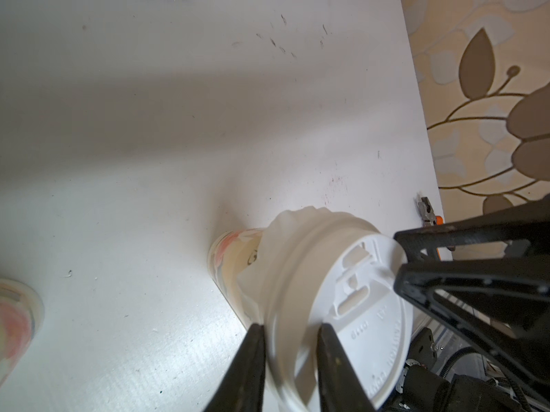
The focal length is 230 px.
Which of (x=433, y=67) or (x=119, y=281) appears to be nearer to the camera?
(x=119, y=281)

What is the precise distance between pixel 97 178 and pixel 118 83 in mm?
81

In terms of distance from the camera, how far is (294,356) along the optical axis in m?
0.084

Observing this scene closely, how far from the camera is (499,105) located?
0.400m

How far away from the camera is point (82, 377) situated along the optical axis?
7.77 inches

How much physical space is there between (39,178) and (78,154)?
0.030 m

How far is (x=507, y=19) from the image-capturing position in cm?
36.2

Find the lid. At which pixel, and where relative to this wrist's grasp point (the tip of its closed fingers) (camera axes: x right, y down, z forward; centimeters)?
(365, 303), offset (3.5, -0.8, 0.9)

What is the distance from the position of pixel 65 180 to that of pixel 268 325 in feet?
0.670

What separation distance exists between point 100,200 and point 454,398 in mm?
489

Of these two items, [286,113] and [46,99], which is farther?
[286,113]

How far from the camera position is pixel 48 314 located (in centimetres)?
18.9

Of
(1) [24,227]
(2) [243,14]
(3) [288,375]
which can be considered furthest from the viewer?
(2) [243,14]

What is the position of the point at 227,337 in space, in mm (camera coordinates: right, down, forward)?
(-50, 133, 252)

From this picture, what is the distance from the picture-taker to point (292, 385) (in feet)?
0.275

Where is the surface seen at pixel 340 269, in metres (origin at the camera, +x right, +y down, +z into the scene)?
(0.027, 0.024, 0.093)

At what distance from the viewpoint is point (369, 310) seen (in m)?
0.105

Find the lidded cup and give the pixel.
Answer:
[232, 256]

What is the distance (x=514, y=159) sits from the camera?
405 millimetres

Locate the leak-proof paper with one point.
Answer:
[290, 220]
